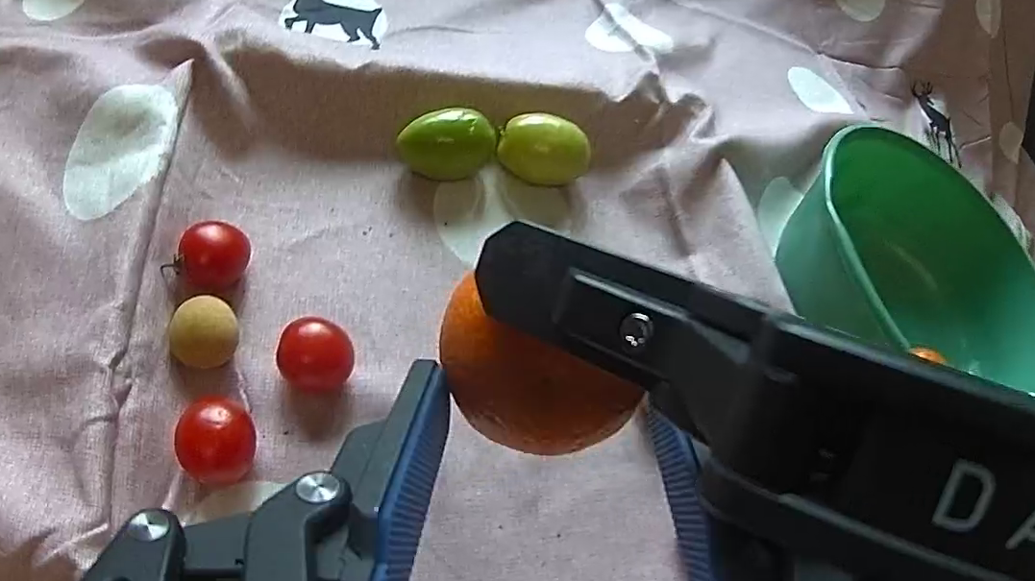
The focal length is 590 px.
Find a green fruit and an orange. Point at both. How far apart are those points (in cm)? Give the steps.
Green fruit: at (445, 144), depth ≈ 26.5 cm
Orange: at (530, 396), depth ≈ 10.8 cm
Gap in the image plane ≈ 8.4 cm
Depth gap = 26.5 - 10.8 = 15.7 cm
Distance = √(gap in the image plane² + depth gap²) = √(8.4² + 15.7²) = 17.8 cm
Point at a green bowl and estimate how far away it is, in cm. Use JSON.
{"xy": [893, 253], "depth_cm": 35.1}
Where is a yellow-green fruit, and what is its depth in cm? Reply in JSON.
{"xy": [205, 326], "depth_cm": 17.9}
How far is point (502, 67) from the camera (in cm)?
30.8
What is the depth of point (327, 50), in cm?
26.5
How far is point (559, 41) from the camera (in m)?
0.372
